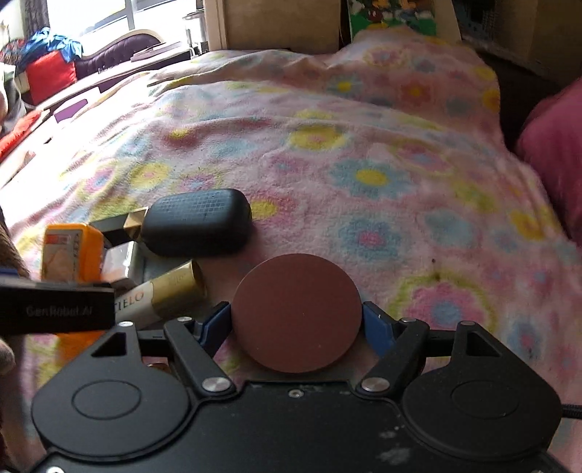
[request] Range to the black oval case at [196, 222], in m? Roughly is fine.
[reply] 0.17 meters or so.
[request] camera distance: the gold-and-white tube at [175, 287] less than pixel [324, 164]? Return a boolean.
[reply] true
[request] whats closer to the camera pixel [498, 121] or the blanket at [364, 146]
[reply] I'd say the blanket at [364, 146].
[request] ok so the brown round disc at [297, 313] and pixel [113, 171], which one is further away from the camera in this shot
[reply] I'd go with pixel [113, 171].
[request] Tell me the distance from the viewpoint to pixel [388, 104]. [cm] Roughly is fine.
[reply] The depth is 40 centimeters.
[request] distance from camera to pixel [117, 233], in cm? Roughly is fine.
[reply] It's roughly 19 centimeters from the lens.
